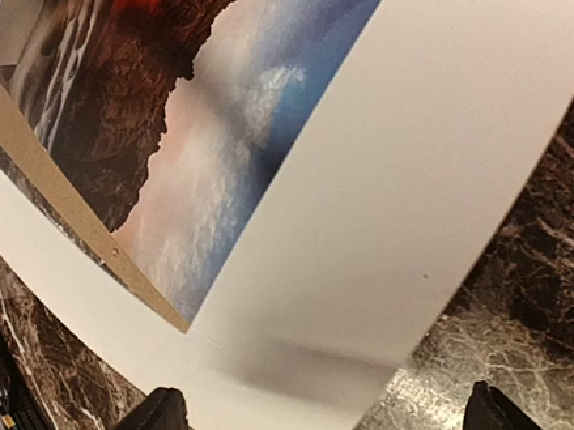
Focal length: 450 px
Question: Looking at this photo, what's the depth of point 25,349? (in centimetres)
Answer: 33.9 centimetres

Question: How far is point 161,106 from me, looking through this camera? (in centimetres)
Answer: 19.8 centimetres

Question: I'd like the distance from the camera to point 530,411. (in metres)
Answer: 0.114 metres

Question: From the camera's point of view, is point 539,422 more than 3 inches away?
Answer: yes

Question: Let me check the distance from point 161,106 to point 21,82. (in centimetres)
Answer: 20.1 centimetres

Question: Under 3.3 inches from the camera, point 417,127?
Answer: no

